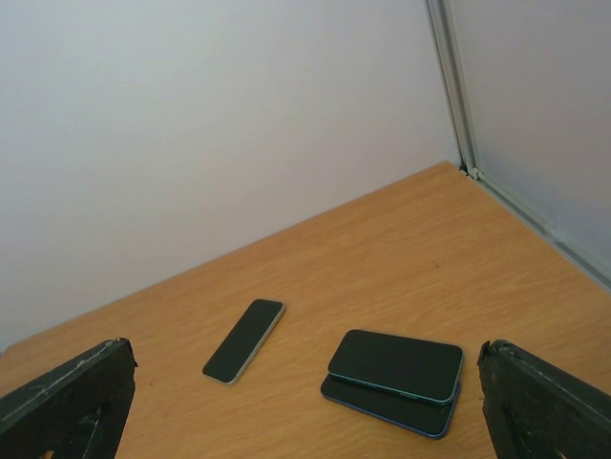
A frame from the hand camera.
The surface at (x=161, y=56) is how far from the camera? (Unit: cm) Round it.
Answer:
62 cm
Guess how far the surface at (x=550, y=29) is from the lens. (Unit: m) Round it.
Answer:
0.40 m
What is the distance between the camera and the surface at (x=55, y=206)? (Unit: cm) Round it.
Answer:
73 cm
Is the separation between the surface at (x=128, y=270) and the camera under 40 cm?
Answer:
no
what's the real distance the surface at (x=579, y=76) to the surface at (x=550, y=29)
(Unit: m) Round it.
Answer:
0.06 m
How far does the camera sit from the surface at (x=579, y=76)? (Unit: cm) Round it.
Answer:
38 cm
